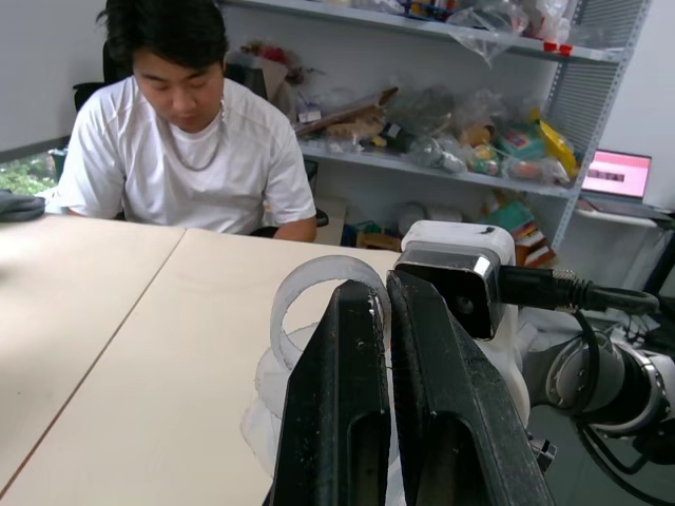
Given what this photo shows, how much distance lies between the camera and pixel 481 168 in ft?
4.96

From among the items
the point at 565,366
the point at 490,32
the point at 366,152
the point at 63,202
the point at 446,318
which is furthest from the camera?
the point at 366,152

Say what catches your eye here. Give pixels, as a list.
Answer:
- white plunger (320, 292)

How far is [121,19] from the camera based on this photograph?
64.8 cm

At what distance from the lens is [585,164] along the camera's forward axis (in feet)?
4.69

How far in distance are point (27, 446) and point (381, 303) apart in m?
0.33

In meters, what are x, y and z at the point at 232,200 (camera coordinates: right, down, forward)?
(-0.242, -0.129, 0.958)

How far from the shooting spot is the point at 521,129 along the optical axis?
153.9 cm

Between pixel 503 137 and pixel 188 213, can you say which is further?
pixel 503 137

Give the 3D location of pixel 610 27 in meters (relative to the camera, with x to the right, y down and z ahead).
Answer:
(0.900, -0.759, 1.352)

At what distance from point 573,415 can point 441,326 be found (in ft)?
0.91

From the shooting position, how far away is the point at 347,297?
0.08 metres

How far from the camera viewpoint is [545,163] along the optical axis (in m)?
1.46

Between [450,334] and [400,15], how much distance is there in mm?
1469

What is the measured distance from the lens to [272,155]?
3.079 ft

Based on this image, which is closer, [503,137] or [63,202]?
[63,202]

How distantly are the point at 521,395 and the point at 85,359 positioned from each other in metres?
0.36

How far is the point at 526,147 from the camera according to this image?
1488 mm
